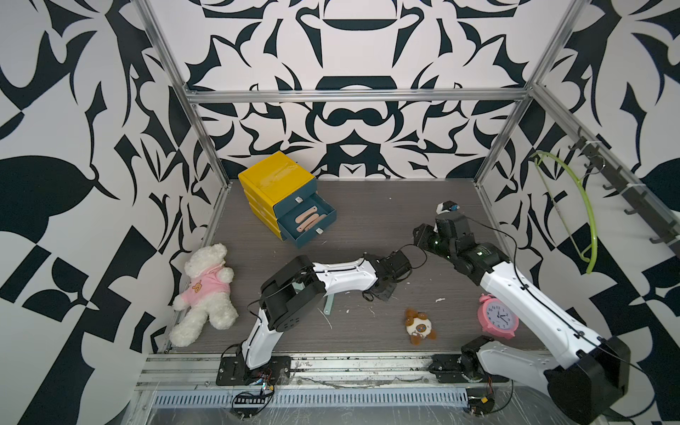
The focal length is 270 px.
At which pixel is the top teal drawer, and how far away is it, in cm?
(306, 192), 90.7 cm
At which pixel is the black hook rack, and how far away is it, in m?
(640, 206), 0.573 m
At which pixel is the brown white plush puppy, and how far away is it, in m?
(419, 324), 0.802 m
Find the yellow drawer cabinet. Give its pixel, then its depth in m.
(271, 180), 0.933 m
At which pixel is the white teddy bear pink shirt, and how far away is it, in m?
(197, 256), 0.881 m
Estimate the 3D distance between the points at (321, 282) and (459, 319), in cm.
57.0
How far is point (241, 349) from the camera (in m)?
0.645
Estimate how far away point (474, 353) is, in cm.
65.6
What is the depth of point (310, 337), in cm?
81.4
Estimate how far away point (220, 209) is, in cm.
117.1
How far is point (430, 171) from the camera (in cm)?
124.8
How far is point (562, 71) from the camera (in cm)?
81.7
